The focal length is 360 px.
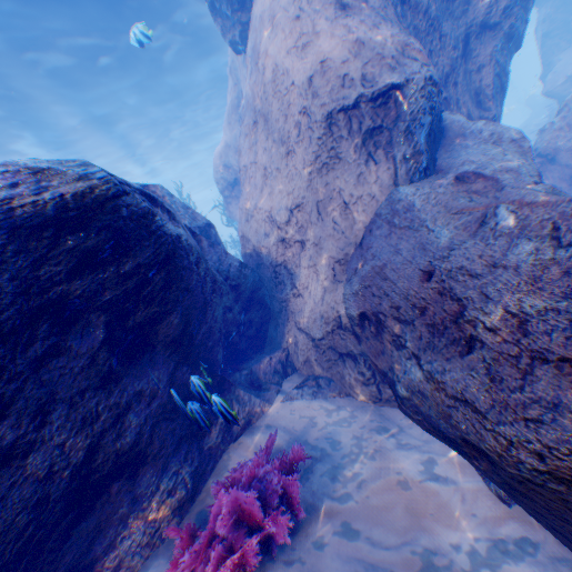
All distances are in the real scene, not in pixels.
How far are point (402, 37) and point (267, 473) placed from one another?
670 cm

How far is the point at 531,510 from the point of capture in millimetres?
2913

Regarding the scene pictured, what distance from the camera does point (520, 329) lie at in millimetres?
2709

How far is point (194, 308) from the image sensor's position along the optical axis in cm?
460

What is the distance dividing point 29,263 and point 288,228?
3822mm

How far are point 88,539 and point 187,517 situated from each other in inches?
38.3

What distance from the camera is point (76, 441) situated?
3267 millimetres

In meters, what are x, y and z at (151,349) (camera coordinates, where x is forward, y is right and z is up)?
(4.18, -1.56, -0.74)

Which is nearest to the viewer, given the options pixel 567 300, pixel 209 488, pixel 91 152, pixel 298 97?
pixel 567 300

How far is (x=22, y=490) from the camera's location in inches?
117

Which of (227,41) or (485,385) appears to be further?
(227,41)

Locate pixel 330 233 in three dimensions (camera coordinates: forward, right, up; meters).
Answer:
(5.59, 0.70, 0.82)

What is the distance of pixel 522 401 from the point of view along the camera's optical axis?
2.48 meters

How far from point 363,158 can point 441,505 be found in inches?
186

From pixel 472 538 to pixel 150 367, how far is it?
3749 mm

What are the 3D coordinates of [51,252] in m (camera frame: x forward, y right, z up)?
(3.15, -2.03, 0.29)

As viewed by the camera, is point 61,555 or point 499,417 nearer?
point 499,417

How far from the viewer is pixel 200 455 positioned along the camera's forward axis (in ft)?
14.7

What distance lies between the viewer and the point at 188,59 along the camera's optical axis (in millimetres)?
17604

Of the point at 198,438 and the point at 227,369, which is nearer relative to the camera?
the point at 198,438

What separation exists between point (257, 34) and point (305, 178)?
138 inches

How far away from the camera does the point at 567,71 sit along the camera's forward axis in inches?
632

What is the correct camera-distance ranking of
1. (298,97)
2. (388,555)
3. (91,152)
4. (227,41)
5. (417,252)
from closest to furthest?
(388,555) < (417,252) < (298,97) < (227,41) < (91,152)
